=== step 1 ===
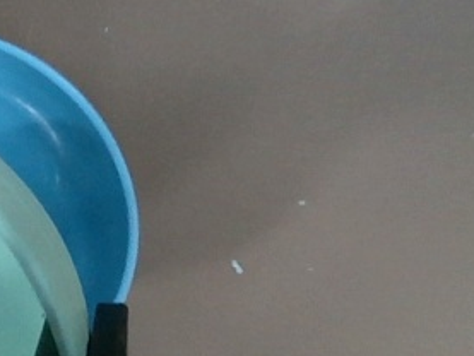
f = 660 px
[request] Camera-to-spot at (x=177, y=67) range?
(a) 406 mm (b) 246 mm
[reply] b
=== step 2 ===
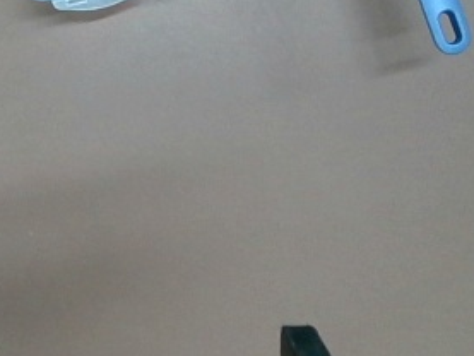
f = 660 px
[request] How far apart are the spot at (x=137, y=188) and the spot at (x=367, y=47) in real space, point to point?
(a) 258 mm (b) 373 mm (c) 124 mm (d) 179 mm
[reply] a
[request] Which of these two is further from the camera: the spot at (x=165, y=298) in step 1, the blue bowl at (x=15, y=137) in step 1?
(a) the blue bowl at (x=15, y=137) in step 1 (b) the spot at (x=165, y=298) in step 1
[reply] b
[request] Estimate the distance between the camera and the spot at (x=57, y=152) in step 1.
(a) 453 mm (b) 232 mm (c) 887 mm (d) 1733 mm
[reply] b
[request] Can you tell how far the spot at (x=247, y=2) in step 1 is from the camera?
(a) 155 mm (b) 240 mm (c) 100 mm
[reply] b
